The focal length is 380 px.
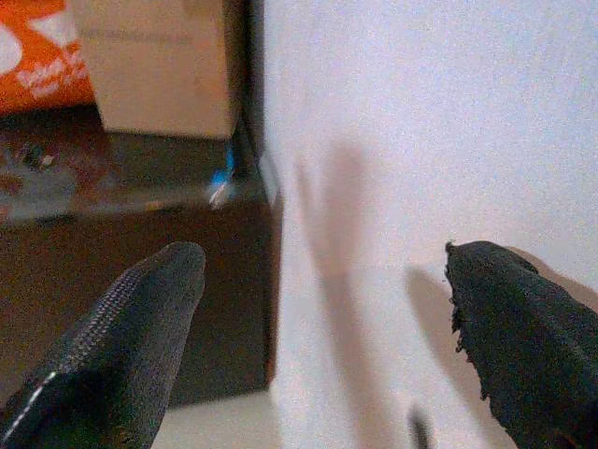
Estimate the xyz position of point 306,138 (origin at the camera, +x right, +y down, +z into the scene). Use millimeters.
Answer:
(6, -64, 302)

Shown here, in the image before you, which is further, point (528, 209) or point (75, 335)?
point (528, 209)

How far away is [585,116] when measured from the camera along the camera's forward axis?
0.074 metres

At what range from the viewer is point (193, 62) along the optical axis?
44.1 cm

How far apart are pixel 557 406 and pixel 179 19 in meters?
0.459

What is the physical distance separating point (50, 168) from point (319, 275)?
360mm

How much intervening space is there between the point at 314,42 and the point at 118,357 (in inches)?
9.41

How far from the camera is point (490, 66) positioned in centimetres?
9.4

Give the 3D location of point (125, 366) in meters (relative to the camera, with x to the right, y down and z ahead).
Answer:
(-0.027, 0.023, 0.059)

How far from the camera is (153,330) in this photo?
6.8cm

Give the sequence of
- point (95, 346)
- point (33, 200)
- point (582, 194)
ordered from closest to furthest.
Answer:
1. point (95, 346)
2. point (582, 194)
3. point (33, 200)

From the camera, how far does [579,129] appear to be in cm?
7.6

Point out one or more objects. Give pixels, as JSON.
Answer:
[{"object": "pale blue-white wall", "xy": [421, 140]}]

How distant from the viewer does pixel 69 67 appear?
0.498m

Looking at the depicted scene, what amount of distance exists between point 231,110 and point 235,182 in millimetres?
109

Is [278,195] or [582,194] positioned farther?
[278,195]

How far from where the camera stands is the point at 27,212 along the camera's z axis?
397mm

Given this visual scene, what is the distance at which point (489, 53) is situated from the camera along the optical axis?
9.4 cm
